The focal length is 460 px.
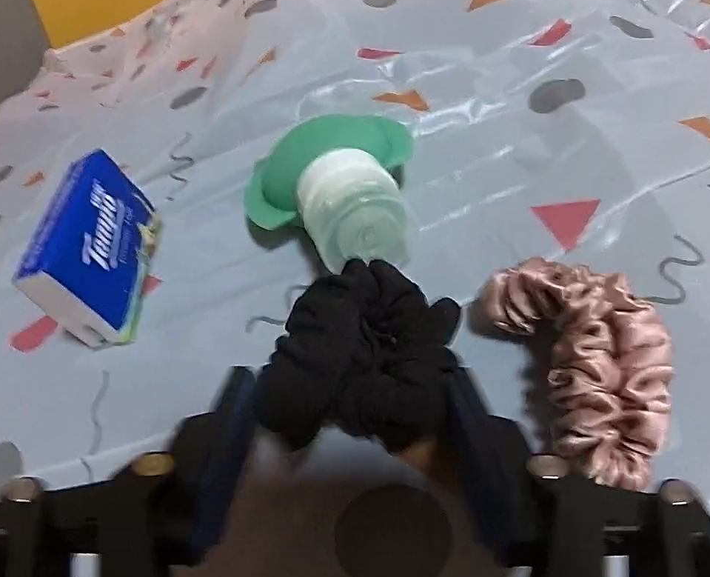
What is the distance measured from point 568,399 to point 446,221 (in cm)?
8.7

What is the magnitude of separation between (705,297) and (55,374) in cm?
25.6

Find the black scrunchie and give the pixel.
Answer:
[363, 358]

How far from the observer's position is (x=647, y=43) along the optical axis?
20.7cm

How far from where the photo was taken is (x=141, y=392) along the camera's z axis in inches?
6.14

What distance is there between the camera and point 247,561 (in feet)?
0.364

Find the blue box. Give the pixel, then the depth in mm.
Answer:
(89, 248), 158 mm

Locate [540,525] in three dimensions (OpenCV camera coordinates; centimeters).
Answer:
(3.2, 4.1, 6.6)

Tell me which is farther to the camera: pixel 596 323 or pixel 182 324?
pixel 182 324

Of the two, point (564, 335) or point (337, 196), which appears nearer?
point (564, 335)

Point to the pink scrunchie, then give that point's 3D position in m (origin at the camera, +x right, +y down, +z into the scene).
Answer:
(596, 370), at (0.059, 0.021, 0.099)

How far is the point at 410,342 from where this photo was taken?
11.2 centimetres

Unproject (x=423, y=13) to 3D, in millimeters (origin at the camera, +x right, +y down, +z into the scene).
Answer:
(50, -194, 280)

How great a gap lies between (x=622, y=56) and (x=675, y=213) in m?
0.126

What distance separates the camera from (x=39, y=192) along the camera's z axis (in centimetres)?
28.1

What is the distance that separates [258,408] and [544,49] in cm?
24.1

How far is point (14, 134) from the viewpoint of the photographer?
0.433 metres

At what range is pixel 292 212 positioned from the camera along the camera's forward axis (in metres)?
0.173

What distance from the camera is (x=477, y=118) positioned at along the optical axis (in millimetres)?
200

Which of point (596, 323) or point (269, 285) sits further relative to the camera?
point (269, 285)
